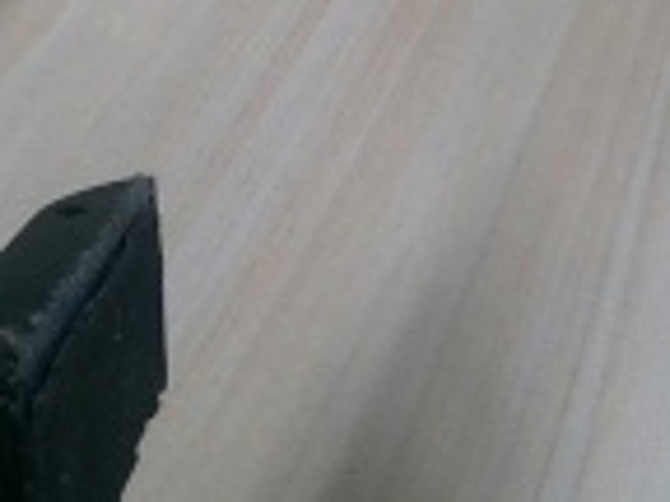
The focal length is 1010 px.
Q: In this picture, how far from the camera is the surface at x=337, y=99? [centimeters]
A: 17cm
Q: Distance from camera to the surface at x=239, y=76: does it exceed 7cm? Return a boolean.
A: true
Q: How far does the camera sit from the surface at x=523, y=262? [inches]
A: 7in
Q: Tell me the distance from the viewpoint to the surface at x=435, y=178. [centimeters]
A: 17cm
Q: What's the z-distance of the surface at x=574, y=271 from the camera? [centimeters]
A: 17cm
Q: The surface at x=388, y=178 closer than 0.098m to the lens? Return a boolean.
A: false
